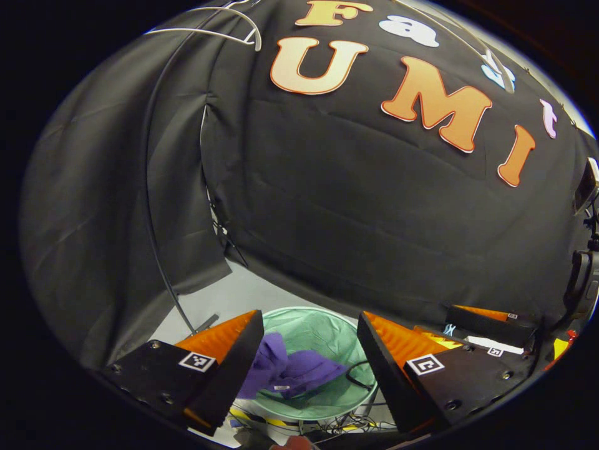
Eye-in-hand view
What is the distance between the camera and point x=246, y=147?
0.689 m

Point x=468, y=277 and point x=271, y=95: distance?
1.095 m

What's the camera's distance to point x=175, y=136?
0.582 m

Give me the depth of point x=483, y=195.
0.471 m

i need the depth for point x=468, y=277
0.561 m

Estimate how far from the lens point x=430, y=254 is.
0.647 m

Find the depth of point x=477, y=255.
0.535 m

